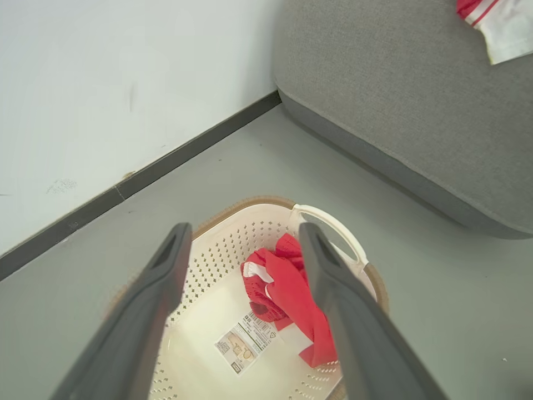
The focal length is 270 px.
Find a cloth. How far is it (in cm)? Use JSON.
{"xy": [282, 303], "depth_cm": 33.0}
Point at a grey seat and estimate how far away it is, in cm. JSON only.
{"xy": [482, 134], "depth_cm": 34.1}
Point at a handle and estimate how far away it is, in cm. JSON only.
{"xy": [302, 209], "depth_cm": 36.1}
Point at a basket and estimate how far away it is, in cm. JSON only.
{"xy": [196, 375], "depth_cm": 38.0}
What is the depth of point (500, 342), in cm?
40.0
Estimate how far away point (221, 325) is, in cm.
41.8
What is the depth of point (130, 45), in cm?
39.2
